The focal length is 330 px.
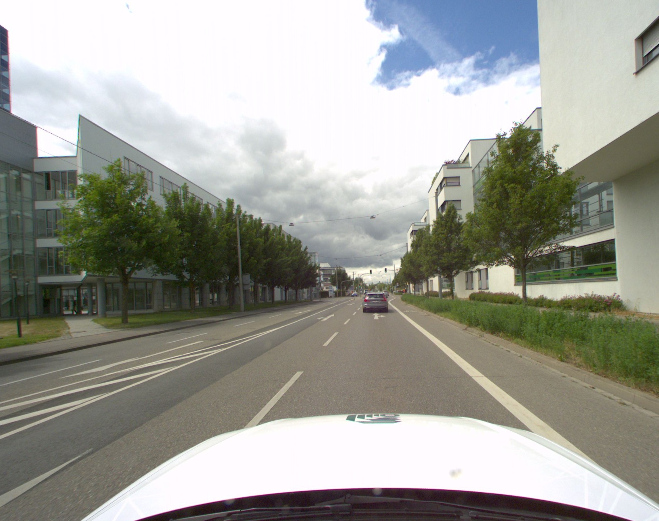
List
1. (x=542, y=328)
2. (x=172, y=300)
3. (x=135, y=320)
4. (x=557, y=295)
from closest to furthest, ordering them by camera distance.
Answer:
(x=542, y=328), (x=557, y=295), (x=135, y=320), (x=172, y=300)

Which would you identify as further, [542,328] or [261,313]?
[261,313]

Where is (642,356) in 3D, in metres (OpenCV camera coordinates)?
(4.60, 1.38, 4.15)

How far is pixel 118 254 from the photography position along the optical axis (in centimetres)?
2065

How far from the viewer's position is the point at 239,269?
34276 millimetres

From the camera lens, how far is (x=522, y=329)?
7659mm

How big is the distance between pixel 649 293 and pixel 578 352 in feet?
39.7

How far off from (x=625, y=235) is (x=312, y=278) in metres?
52.5

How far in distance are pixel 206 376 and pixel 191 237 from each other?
79.8 ft

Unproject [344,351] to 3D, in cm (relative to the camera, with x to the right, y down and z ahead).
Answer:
(41, 226, 798)

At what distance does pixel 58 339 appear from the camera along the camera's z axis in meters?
15.4

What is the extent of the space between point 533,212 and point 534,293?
633 inches

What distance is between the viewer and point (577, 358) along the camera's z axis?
5428 mm

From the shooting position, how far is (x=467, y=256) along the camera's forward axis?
2086 centimetres

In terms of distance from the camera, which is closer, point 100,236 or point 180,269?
point 100,236

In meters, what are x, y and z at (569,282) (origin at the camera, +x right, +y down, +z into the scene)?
(15.23, 1.33, 18.89)

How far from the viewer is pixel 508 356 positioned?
6.46 metres

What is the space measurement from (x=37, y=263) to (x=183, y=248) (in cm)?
1806

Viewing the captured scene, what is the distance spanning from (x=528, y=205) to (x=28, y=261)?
43692mm

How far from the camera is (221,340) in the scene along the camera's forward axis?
11.9 meters

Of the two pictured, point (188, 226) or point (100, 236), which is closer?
point (100, 236)

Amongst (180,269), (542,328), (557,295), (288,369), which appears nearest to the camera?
(288,369)

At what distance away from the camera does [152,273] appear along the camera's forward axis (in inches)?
1134
